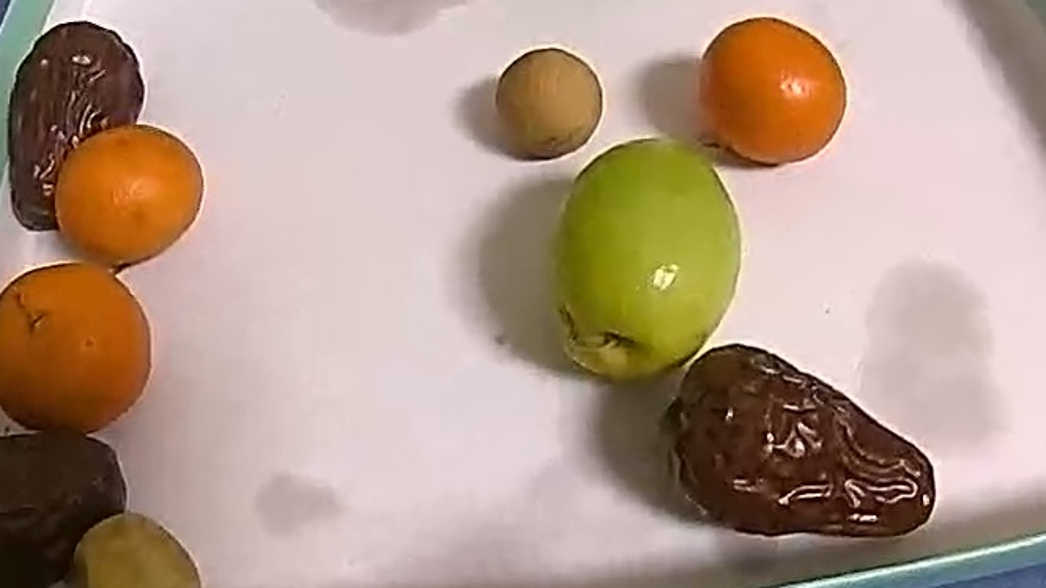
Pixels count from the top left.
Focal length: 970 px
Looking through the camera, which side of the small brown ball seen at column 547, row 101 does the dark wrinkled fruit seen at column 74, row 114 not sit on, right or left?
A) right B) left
A) right
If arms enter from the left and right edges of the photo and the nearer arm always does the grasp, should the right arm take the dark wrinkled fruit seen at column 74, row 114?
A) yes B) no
B) no
